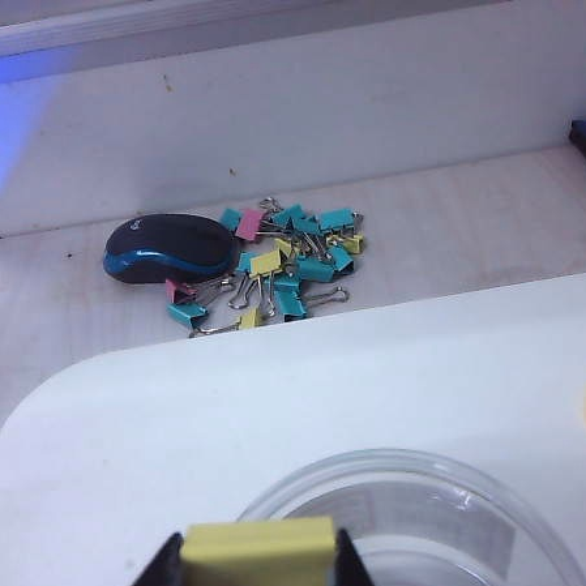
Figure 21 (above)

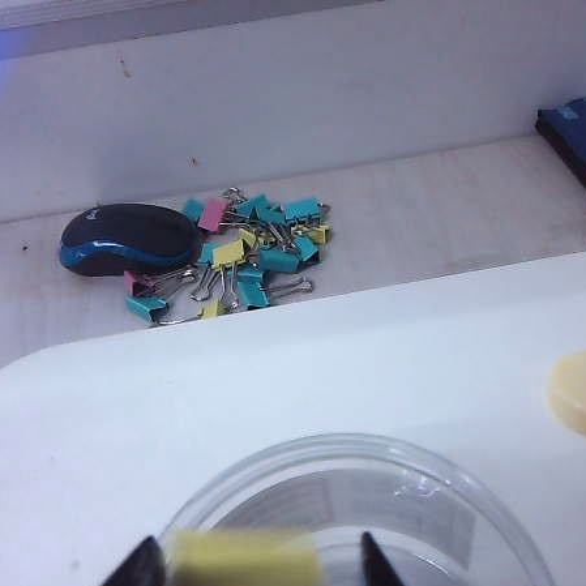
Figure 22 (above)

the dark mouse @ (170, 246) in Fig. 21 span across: 53mm
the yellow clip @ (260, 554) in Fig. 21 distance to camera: 95mm
